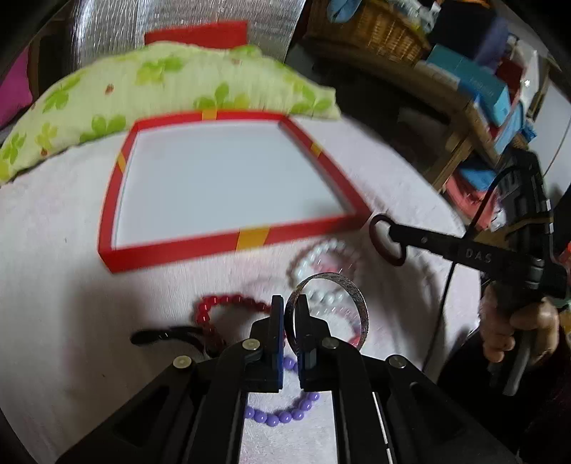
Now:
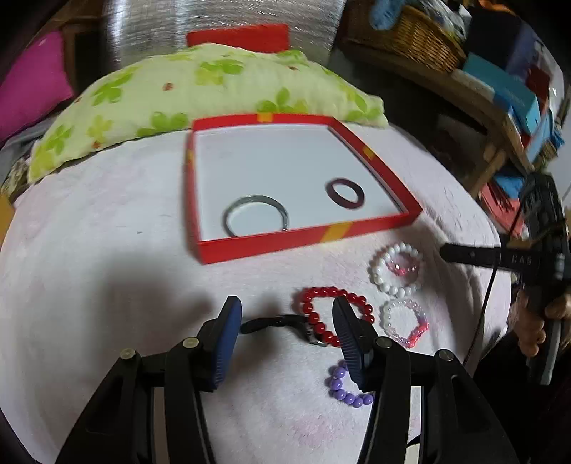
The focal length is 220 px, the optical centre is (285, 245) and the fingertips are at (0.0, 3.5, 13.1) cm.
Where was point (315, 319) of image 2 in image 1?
[210, 331]
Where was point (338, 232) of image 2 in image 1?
[256, 236]
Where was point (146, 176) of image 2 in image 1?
[77, 182]
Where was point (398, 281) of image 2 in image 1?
[326, 285]
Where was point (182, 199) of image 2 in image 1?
[103, 205]
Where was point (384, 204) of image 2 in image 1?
[324, 202]
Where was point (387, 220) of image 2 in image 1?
[327, 222]
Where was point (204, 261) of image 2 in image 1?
[111, 270]
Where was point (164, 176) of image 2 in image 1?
[95, 181]
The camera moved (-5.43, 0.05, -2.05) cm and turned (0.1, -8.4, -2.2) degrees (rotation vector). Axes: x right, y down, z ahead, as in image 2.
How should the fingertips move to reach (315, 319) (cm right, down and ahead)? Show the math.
In image 1: (210, 331)
Lens distortion: too large to triangulate
Depth ≈ 16.3 cm
Right of the camera ≈ 2.3 cm
Down from the camera ≈ 5.8 cm
From the fingertips = (right, down, depth) - fingertips = (2.3, 5.8, 16.3) - (0.0, 3.5, 13.1) = (2.3, 2.3, 3.2) cm
Would the fingertips close on that exact spot? no
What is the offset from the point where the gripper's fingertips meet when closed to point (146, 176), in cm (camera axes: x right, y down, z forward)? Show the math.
In image 1: (77, 182)
Lens distortion: too large to triangulate
Depth ≈ 24.6 cm
Right of the camera ≈ -19.0 cm
Down from the camera ≈ -9.5 cm
From the fingertips = (right, down, depth) - fingertips = (-19.0, -9.5, 24.6) - (0.0, 3.5, 13.1) = (-19.0, -13.0, 11.5) cm
Would the fingertips close on that exact spot? no
